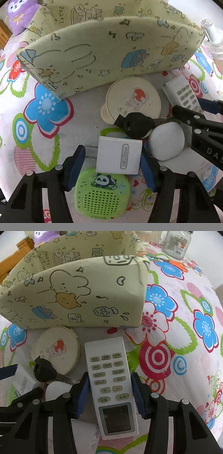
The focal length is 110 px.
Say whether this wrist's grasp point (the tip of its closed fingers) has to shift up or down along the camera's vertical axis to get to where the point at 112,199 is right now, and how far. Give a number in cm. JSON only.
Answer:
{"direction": "down", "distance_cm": 6.8}

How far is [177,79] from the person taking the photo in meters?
0.13

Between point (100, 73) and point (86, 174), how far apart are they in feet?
0.38

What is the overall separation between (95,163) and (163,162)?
89 mm

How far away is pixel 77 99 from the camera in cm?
13.5

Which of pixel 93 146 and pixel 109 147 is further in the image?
pixel 93 146

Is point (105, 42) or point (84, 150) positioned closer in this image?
point (105, 42)

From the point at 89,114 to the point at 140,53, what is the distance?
93mm

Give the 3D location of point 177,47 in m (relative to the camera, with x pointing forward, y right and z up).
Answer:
(0.084, 0.073, 0.073)

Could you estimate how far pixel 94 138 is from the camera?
0.413ft

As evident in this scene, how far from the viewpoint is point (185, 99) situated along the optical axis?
0.403ft

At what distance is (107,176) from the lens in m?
0.11

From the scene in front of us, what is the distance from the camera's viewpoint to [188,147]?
128mm

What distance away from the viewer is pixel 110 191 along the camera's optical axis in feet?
0.34

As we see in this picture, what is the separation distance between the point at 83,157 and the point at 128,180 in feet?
0.21

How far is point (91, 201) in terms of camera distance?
0.330 feet

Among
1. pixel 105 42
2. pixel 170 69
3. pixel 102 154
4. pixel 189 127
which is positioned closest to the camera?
pixel 105 42

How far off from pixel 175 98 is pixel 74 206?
0.22 metres

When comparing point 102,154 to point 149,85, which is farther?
point 149,85

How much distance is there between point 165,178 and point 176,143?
7.5 centimetres

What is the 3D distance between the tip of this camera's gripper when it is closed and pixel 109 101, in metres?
0.06

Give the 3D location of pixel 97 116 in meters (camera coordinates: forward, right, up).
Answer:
(0.132, -0.018, -0.006)

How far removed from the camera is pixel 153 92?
5.30 inches

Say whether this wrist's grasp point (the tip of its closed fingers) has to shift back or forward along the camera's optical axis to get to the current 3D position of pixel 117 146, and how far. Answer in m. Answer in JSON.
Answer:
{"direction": "back", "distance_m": 0.027}

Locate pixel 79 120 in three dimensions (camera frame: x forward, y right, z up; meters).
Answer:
(0.130, -0.040, -0.011)

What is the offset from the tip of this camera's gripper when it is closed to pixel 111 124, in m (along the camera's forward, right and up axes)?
(0.003, 0.002, 0.029)

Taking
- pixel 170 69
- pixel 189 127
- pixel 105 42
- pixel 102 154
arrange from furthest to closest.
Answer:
pixel 170 69
pixel 189 127
pixel 102 154
pixel 105 42
